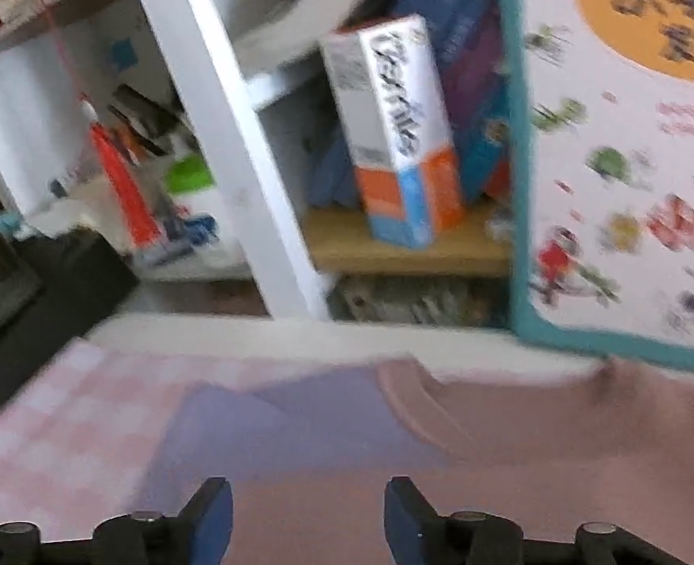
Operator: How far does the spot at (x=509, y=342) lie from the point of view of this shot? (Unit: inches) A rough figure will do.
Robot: The camera is 14 inches from the spot at (x=509, y=342).
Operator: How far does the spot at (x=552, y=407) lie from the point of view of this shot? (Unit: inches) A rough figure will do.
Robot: The camera is 11 inches from the spot at (x=552, y=407).
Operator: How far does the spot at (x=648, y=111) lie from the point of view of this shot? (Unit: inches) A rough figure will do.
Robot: The camera is 11 inches from the spot at (x=648, y=111).
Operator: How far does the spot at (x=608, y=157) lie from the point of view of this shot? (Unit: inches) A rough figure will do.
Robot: The camera is 11 inches from the spot at (x=608, y=157).
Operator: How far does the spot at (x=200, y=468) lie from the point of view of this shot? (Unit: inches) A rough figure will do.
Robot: The camera is 12 inches from the spot at (x=200, y=468).
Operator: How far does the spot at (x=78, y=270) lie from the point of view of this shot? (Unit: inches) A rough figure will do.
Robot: The camera is 21 inches from the spot at (x=78, y=270).
